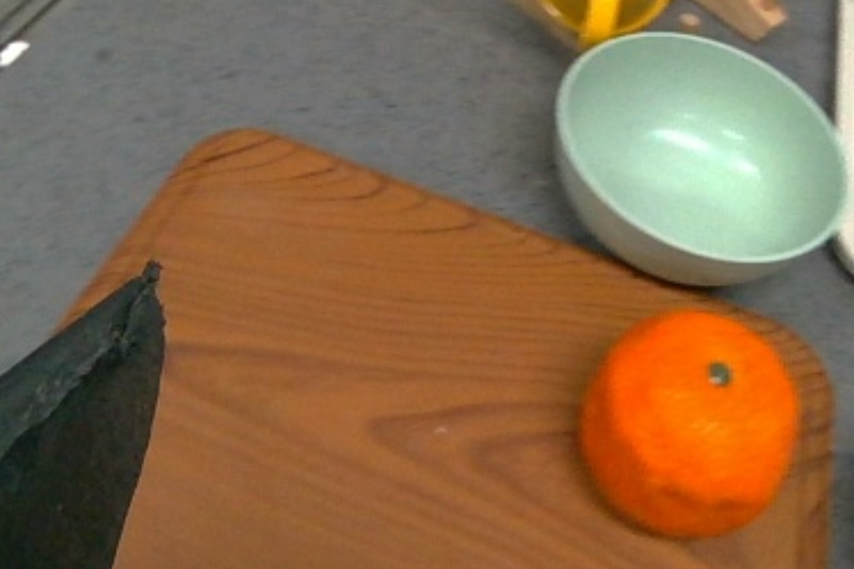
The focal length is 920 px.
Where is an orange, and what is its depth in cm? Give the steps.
Position in the image: (693, 410)
Endpoints: (640, 525), (741, 323)
Apparent size = √((741 - 640)² + (525 - 323)²) = 226 px
Actual size ≈ 7.7 cm
Distance from the camera = focal length · actual size / apparent size = 920 · 7.7 / 226 = 31.3 cm
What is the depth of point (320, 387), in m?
0.349
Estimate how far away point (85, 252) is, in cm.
37.9
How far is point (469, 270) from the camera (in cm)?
39.6
